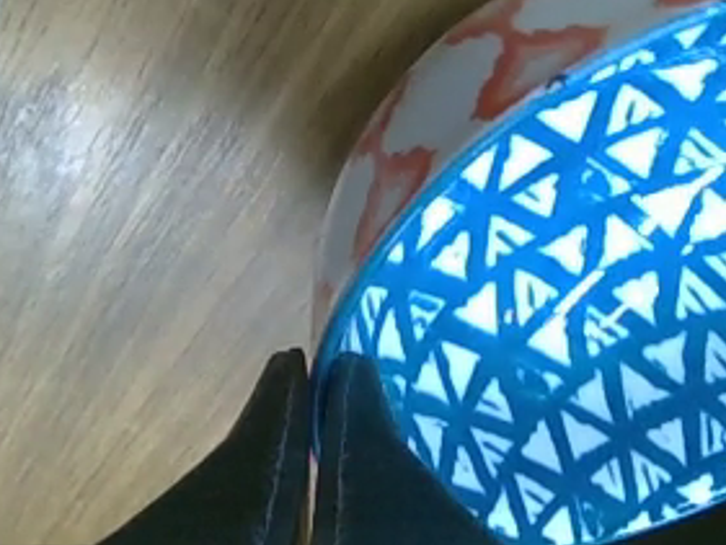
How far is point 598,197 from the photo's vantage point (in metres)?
0.18

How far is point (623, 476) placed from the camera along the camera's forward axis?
18.6 centimetres

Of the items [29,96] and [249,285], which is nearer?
[29,96]

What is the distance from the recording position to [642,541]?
0.731 ft

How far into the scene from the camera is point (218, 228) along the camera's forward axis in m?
0.19

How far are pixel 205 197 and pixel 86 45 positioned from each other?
0.04m

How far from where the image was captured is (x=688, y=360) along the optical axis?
0.621ft

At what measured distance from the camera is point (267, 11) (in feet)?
0.55

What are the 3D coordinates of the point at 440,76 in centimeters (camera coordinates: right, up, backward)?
(1.1, 2.7, -13.7)

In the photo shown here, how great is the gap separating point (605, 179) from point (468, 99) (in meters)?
0.07

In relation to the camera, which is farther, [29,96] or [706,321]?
[706,321]

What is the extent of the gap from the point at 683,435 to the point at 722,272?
0.101 ft

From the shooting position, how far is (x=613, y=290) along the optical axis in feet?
0.63

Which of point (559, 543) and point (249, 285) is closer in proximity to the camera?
point (559, 543)

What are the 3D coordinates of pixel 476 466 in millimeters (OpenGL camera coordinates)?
(20, -34, -181)

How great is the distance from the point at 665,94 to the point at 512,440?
0.221ft

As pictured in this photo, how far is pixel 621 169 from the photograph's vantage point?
183mm

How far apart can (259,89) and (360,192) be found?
4.9 cm

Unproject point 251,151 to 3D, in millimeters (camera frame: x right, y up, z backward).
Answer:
(-20, 22, -183)

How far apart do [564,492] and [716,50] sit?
8.2 centimetres

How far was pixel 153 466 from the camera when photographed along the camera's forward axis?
22.4cm
